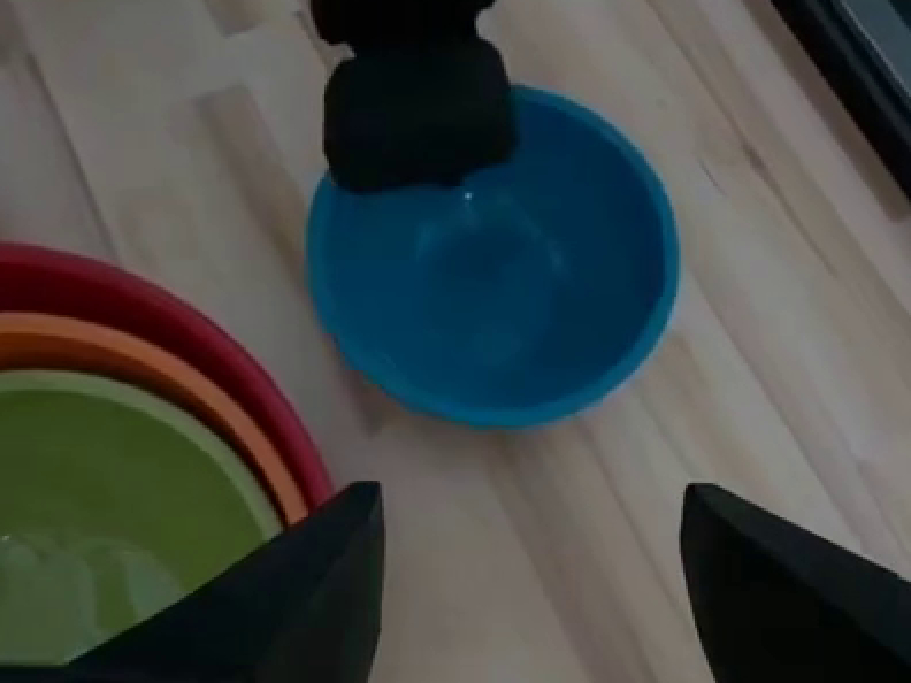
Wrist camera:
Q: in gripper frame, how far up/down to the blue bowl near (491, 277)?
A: down 1.0 inches
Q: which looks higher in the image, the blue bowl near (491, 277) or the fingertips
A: the blue bowl near (491, 277)
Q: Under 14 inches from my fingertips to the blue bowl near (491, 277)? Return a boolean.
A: true
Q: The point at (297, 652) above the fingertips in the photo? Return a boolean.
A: false
